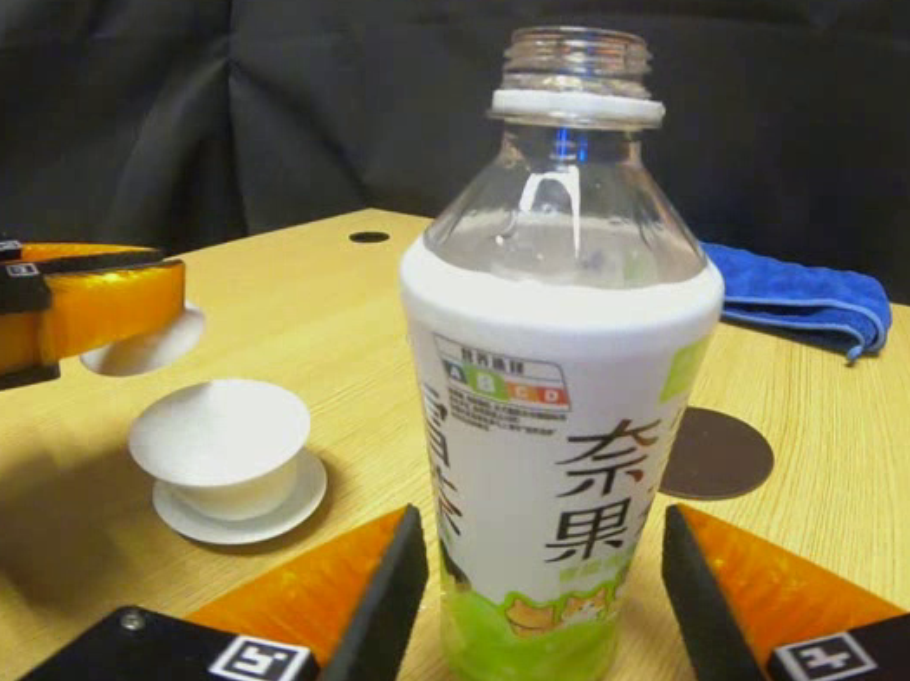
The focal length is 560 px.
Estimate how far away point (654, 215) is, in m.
0.09
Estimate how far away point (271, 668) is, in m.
0.06
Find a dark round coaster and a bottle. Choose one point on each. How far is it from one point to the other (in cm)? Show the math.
Dark round coaster: pixel (720, 449), depth ~ 29.0 cm
Bottle: pixel (559, 276), depth ~ 8.3 cm
Gap across the image ~ 14.9 cm
Depth gap = 29.0 - 8.3 = 20.7 cm
Total distance = sqrt(gap across the image**2 + depth gap**2) = sqrt(14.9**2 + 20.7**2) = 25.5 cm
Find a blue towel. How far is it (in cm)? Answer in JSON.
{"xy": [829, 305], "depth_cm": 39.6}
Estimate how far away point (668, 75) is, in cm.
50.9
